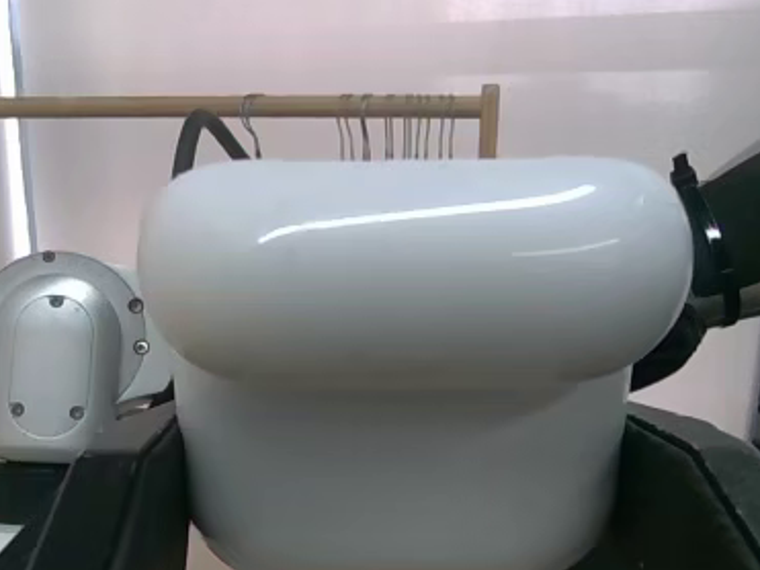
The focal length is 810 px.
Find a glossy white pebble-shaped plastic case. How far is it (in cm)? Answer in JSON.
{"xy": [404, 341], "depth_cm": 7.4}
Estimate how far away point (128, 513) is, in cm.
7.4
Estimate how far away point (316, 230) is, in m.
0.072
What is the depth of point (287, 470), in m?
0.089
